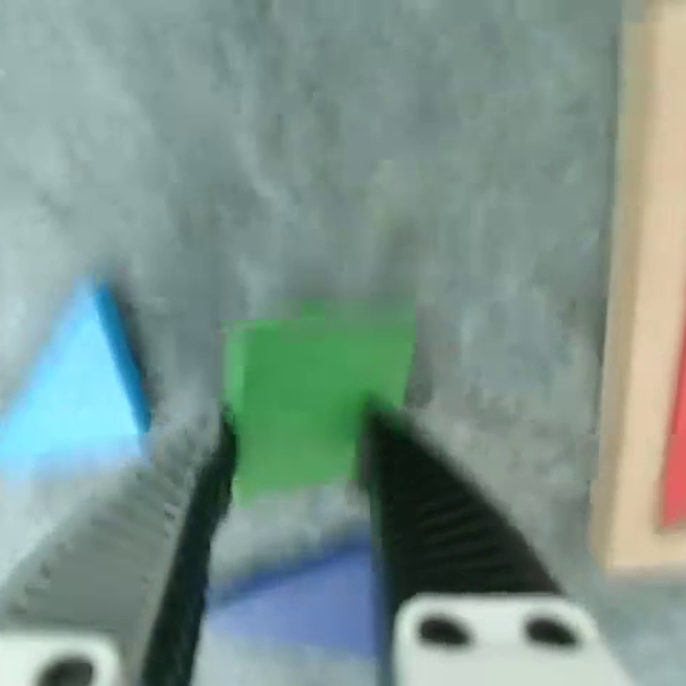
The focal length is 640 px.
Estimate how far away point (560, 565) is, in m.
0.149
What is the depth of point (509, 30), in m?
0.097
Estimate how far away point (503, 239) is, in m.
0.113
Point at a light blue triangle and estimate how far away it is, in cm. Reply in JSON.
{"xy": [75, 402], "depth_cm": 11.9}
